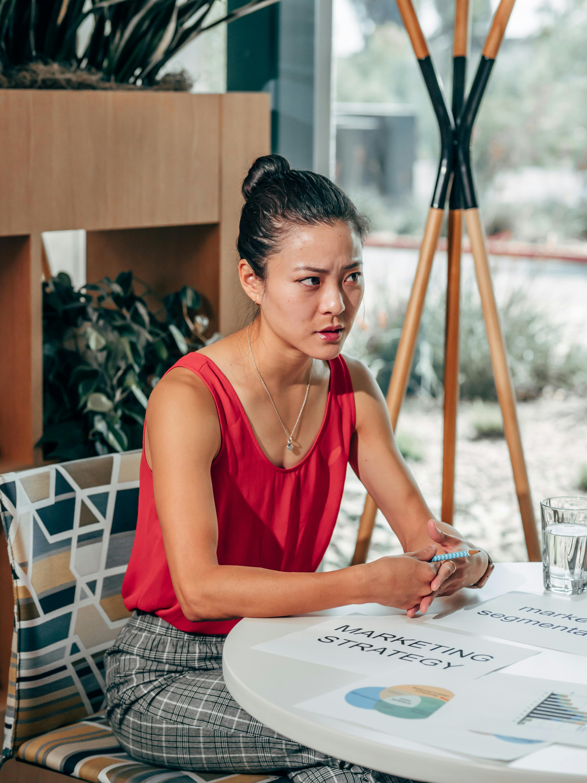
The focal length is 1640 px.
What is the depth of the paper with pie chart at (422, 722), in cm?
175.6
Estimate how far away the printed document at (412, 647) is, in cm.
190.3
